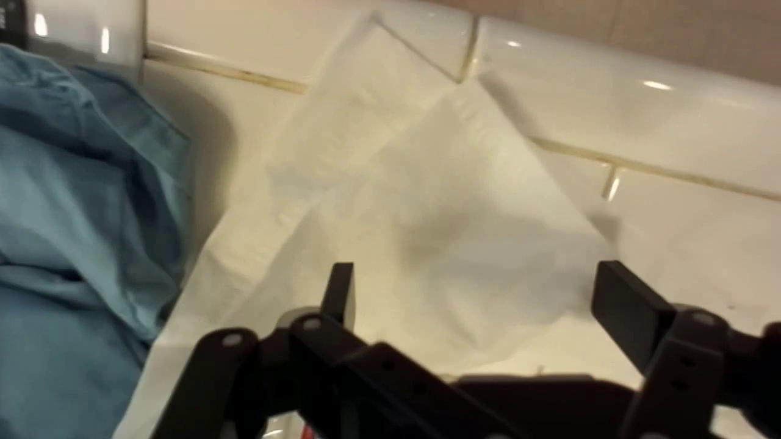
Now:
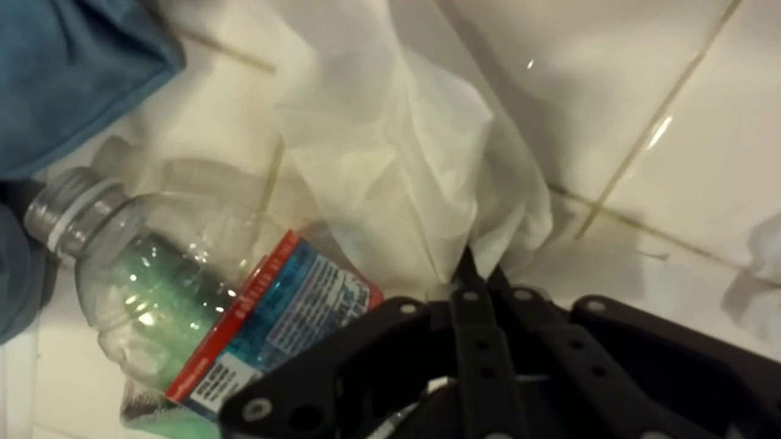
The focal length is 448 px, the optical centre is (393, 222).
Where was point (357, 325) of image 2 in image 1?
on the gripper
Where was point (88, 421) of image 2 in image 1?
out of view
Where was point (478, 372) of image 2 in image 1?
on the gripper
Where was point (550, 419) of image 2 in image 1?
on the gripper
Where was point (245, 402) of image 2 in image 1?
on the gripper
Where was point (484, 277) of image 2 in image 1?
on the gripper
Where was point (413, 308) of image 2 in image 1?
on the gripper
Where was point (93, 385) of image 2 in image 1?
out of view
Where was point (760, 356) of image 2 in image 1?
on the gripper
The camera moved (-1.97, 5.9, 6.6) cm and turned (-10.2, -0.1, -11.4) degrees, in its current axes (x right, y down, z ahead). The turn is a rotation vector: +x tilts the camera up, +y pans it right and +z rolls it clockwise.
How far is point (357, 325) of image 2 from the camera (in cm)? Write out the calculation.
In image 1: it moves with the camera, so can't triangulate
Estimated depth: about 11.3 cm
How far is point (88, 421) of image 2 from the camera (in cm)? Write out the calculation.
In image 1: out of view, so can't triangulate
Estimated depth: about 23.0 cm
